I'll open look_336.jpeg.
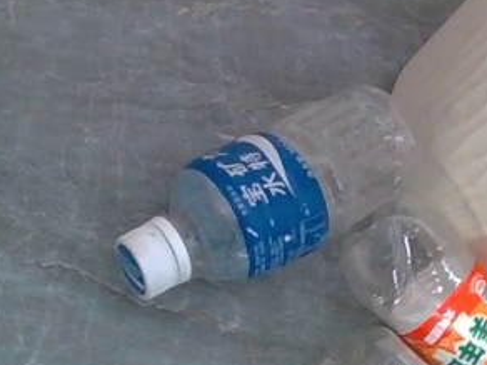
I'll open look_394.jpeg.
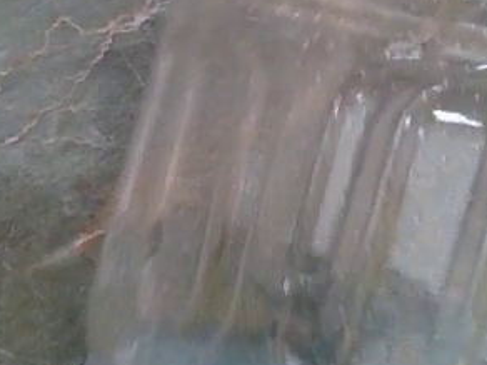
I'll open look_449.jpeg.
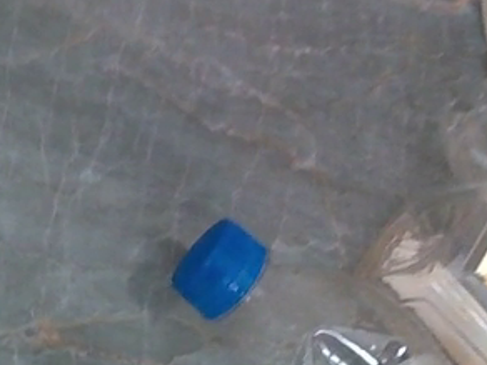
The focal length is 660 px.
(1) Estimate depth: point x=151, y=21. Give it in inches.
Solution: Around 10.5 inches
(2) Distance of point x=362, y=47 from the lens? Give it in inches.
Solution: Around 12.1 inches
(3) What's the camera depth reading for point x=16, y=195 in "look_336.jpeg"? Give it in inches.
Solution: Around 12.3 inches
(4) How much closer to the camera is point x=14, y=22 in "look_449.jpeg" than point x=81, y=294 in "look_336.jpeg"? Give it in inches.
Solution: 2.6 inches
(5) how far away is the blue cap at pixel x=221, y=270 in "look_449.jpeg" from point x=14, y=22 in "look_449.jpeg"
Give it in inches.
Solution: Around 4.8 inches
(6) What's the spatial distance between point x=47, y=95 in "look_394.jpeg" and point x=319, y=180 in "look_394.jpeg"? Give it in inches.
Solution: Around 2.1 inches
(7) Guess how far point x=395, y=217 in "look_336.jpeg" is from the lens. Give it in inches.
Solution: Around 12.8 inches
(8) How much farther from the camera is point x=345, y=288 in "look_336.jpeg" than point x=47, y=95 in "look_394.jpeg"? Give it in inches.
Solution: 9.5 inches
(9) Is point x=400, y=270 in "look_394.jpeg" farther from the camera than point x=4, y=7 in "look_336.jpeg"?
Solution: No
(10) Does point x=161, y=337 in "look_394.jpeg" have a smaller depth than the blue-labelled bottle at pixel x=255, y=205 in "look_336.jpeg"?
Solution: Yes
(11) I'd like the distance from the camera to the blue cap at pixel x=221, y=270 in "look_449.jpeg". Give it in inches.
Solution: Around 8.3 inches
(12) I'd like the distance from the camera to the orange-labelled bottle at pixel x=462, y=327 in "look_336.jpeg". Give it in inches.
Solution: Around 12.3 inches
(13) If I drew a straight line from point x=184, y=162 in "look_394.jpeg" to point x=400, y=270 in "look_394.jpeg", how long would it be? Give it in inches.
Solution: Around 1.8 inches
